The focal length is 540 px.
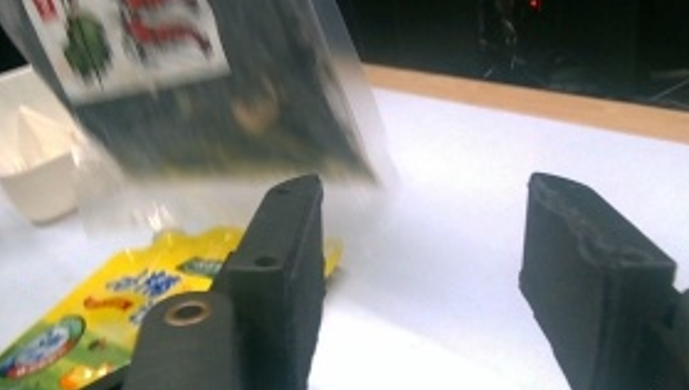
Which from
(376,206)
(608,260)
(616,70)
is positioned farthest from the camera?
(616,70)

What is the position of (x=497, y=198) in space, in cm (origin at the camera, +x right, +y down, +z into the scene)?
(10.2, 0.2, 35.2)

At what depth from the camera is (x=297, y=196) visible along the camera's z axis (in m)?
0.093

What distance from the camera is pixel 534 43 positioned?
196.9cm

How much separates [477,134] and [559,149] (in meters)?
0.069

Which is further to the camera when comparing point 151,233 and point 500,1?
point 500,1

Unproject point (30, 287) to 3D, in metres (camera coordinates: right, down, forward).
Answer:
(-0.205, 0.061, 0.367)

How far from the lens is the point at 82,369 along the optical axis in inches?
10.22

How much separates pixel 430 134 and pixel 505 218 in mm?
137

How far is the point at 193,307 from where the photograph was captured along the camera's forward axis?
2.72 inches

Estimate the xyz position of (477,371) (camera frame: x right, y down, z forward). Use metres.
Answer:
(0.061, 0.080, 0.242)

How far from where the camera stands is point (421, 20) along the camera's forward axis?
1.636 meters

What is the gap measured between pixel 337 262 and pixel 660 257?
258 millimetres

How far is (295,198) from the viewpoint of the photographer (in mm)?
93

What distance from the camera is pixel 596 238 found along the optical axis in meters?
0.073

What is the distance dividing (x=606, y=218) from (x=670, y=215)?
27.1cm

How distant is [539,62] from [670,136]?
5.647 ft

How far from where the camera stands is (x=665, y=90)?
66.73 inches

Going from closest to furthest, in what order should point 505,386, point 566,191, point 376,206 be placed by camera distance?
point 566,191 < point 505,386 < point 376,206

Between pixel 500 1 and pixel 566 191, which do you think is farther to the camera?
pixel 500 1

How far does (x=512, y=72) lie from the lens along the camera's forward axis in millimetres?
1918

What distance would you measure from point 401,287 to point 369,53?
143.8cm

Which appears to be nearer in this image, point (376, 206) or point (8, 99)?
point (376, 206)
